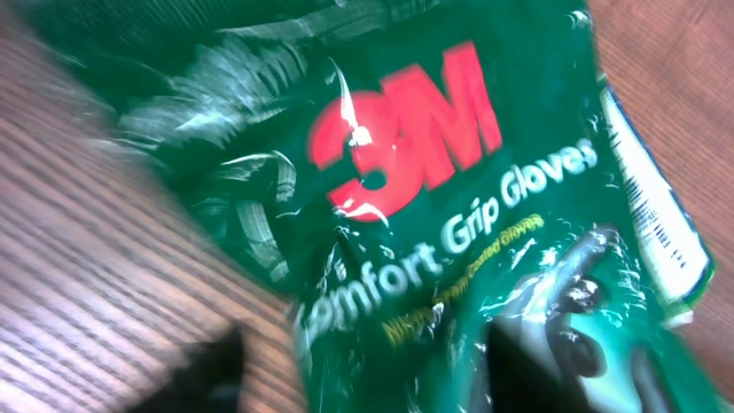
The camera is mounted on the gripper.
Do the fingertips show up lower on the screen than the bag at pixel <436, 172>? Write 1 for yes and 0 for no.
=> 1
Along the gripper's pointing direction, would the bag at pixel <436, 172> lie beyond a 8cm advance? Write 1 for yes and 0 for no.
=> 0
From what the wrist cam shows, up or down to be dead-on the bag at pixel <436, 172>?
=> up
